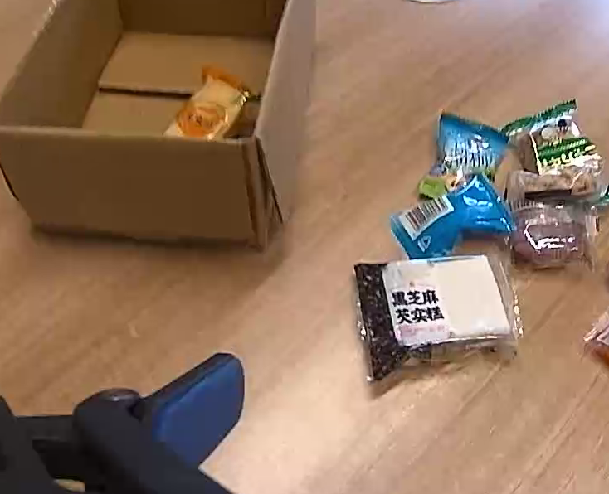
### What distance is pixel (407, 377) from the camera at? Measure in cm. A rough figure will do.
about 32cm

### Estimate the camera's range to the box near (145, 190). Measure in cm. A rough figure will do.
about 31cm

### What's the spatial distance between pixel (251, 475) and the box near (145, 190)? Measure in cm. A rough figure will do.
about 15cm

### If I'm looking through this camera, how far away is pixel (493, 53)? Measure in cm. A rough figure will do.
about 46cm

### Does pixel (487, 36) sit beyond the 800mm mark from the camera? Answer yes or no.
no

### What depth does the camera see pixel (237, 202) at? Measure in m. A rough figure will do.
about 0.31m

